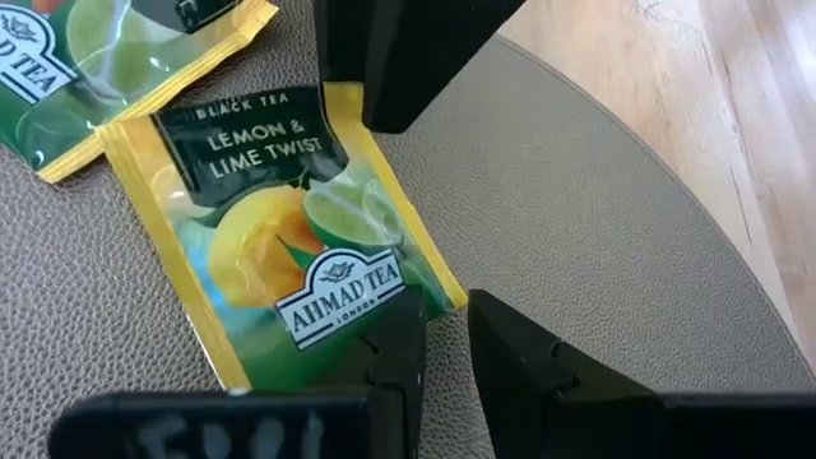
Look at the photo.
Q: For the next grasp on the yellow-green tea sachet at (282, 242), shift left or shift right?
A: Left
